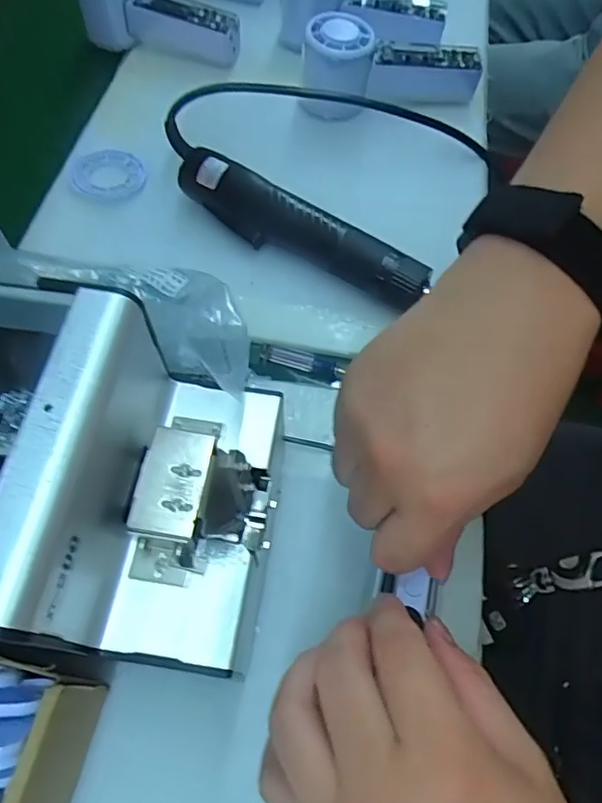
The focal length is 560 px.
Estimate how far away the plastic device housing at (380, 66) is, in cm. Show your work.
Endpoints: (302, 63), (481, 73)
True span ≈ 14.9 cm
Apparent span = √((481 − 302)² + (73 − 63)²) = 179 px
Distance = focal length × true span / apparent span = 560 × 14.9 / 179 = 46.6 cm
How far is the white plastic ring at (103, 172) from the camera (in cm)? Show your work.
Endpoints: (70, 175), (146, 175)
True span ≈ 6.0 cm
Apparent span = 146 − 70 = 76 px
Distance = focal length × true span / apparent span = 560 × 6.0 / 76 = 44.2 cm
